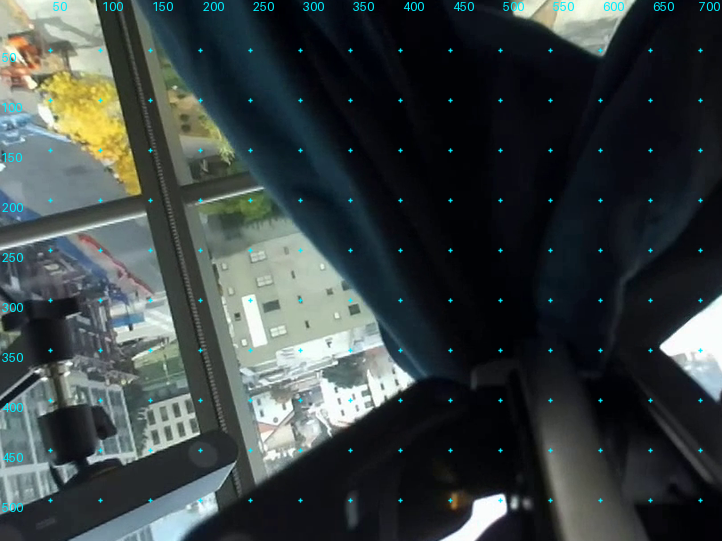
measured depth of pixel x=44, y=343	16.9 inches.
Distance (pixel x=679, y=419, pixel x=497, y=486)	1.4 inches.
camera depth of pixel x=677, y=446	3.9 inches.
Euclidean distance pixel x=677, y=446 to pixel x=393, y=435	1.8 inches.
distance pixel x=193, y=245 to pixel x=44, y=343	27.3 inches.
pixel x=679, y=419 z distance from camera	4.0 inches.
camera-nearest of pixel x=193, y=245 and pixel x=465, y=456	Pixel x=465, y=456.
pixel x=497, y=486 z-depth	4.8 inches.
